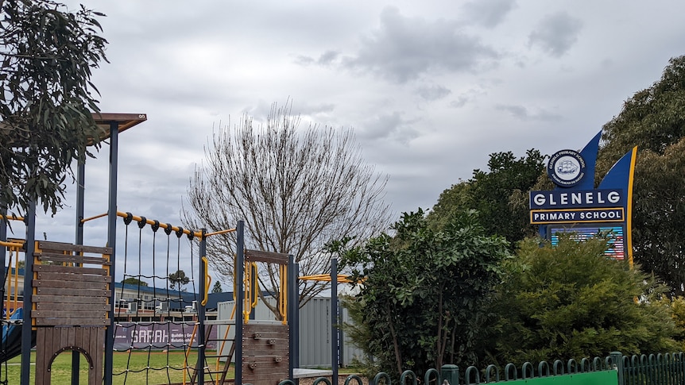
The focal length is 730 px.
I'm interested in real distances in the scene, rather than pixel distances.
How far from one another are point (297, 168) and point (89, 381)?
36.9 feet

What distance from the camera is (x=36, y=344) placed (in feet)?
26.9

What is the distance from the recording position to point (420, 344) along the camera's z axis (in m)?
8.01

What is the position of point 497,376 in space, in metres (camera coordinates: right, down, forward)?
(0.99, 1.18, 4.64)

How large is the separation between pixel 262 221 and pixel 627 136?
1781 cm

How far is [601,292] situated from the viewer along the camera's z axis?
834cm

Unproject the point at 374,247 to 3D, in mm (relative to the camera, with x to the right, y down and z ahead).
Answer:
(369, 628, 8328)

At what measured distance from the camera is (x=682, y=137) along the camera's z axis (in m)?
27.4

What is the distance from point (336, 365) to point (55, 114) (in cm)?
955

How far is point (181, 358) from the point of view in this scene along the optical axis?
97.1 feet

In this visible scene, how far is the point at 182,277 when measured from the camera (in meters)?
12.3

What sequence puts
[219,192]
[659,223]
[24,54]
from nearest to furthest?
1. [24,54]
2. [219,192]
3. [659,223]

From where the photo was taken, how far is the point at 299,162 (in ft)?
63.5

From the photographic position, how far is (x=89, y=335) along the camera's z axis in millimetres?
8641

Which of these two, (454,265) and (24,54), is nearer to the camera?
(24,54)

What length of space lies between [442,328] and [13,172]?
487 centimetres

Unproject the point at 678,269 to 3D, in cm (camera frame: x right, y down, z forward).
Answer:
(1262, 290, 2731)

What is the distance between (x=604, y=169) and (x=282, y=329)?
21.5 meters

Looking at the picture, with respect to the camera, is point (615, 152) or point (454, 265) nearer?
point (454, 265)

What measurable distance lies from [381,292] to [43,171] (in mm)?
4201

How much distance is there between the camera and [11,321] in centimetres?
842

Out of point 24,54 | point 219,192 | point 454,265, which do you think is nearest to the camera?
point 24,54

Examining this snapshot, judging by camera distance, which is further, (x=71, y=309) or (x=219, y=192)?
(x=219, y=192)
